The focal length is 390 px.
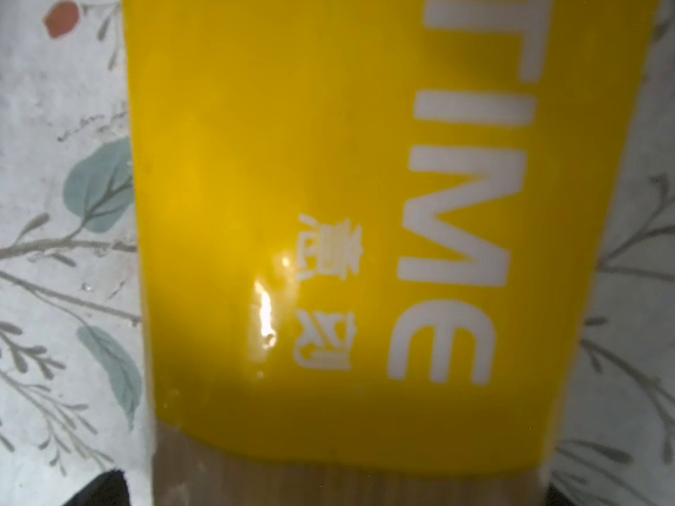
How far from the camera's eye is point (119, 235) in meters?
0.087

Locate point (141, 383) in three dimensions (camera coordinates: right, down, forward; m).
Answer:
(-0.049, 0.030, 0.094)

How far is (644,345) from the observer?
0.285ft

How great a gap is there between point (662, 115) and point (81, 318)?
0.426ft

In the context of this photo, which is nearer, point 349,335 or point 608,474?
point 349,335

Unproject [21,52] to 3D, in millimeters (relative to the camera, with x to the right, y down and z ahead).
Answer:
(-66, -39, 81)

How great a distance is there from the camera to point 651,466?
0.092 m

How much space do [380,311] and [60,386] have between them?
87 mm

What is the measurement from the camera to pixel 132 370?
0.094m

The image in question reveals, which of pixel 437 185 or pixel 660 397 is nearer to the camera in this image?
pixel 437 185

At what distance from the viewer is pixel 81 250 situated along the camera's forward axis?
8.8cm

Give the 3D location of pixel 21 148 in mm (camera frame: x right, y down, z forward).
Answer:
(-70, -21, 85)

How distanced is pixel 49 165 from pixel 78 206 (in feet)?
0.033

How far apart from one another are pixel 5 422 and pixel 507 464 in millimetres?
122

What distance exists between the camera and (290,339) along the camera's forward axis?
6.4 cm

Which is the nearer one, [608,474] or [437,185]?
[437,185]

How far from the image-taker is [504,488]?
7.1cm

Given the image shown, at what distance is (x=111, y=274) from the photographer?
0.292 ft

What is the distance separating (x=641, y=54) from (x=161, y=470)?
116 mm

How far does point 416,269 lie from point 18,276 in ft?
0.304

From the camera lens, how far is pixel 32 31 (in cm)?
8.0
